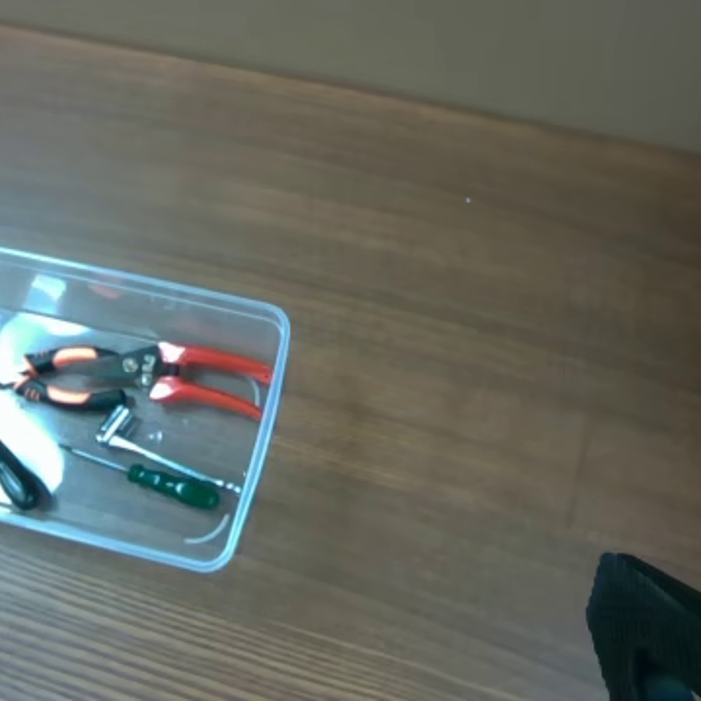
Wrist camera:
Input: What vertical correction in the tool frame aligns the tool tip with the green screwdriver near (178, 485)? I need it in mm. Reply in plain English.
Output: The up/down offset of the green screwdriver near (178, 485) from the tool axis, in the end effector's frame, is 224mm down.
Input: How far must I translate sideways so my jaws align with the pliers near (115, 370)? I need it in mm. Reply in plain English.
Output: The horizontal offset in the image from the tool tip to the pliers near (115, 370) is 140mm left.
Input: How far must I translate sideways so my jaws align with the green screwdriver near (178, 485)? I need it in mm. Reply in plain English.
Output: The horizontal offset in the image from the tool tip to the green screwdriver near (178, 485) is 83mm left.
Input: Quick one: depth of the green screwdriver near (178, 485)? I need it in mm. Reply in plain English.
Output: Measured from the camera, the green screwdriver near (178, 485) is 481mm away.
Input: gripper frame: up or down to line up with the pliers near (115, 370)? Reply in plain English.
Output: In the gripper frame, the vertical direction toward the pliers near (115, 370) is down.
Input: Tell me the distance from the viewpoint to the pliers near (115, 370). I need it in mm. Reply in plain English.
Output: In camera coordinates, the pliers near (115, 370) have a depth of 516mm.
